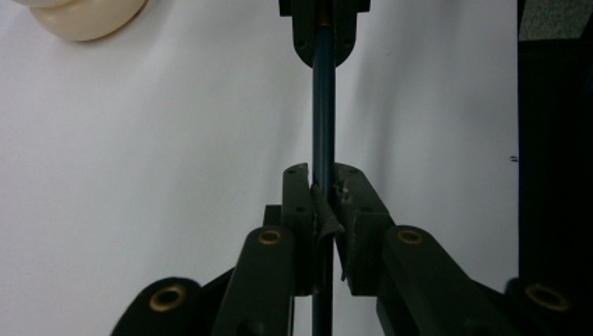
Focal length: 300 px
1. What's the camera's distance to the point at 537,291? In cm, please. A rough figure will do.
About 6cm.
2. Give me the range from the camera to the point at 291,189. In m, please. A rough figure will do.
Approximately 0.09m.
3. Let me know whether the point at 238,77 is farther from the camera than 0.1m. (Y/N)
Y
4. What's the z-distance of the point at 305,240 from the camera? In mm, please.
Maybe 77mm.
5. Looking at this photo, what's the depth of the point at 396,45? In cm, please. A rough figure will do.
That's 18cm.
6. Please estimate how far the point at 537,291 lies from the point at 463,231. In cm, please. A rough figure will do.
Looks like 8cm.
